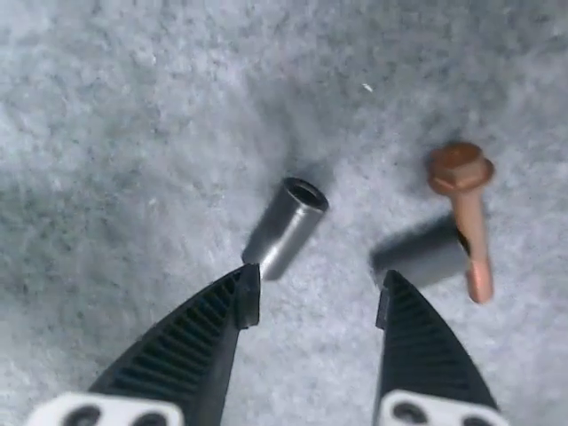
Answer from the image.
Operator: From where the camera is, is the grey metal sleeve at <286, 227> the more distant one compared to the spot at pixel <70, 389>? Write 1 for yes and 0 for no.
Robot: 0
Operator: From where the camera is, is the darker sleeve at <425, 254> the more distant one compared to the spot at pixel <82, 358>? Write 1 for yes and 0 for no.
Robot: 0
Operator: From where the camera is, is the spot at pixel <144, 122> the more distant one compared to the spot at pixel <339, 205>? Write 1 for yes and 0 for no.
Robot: 0
